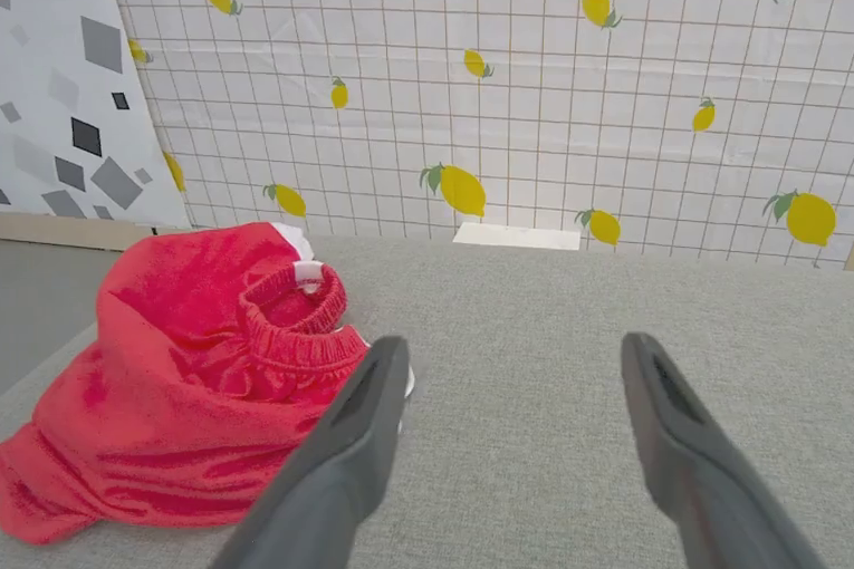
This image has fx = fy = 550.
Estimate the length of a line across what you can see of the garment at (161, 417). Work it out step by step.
Actual span ≈ 19.9 cm
Edges: (82, 528), (296, 230)
Apparent span = √((296 − 82)² + (528 − 230)²) = 367 px
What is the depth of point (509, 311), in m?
0.369
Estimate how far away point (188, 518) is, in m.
0.229
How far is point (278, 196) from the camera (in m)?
1.032
